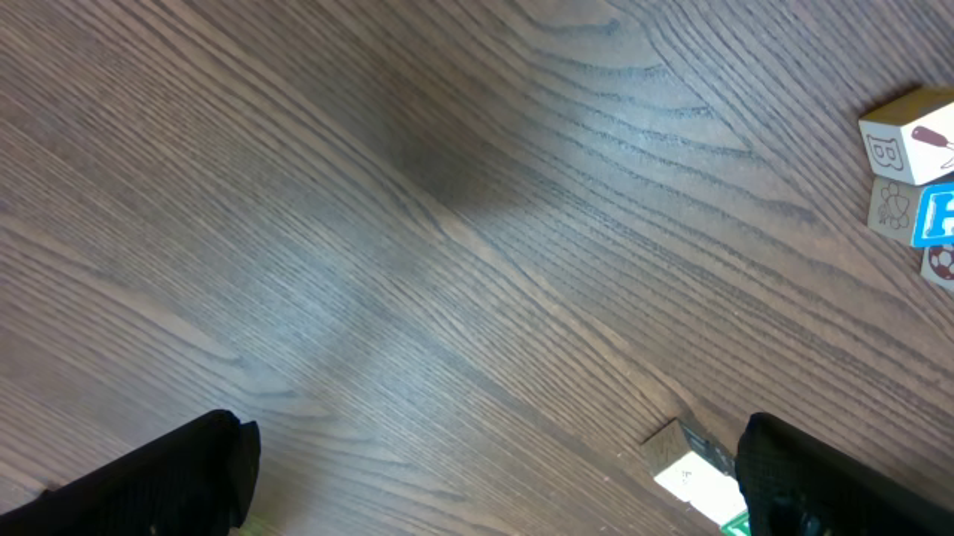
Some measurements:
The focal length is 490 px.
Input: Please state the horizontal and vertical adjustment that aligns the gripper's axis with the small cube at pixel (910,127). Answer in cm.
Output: right by 18.6 cm; up by 3.6 cm
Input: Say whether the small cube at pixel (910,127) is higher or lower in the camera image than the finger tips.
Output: higher
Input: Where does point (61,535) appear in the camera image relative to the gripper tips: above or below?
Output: below
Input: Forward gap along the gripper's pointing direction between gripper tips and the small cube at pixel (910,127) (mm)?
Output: about 142 mm
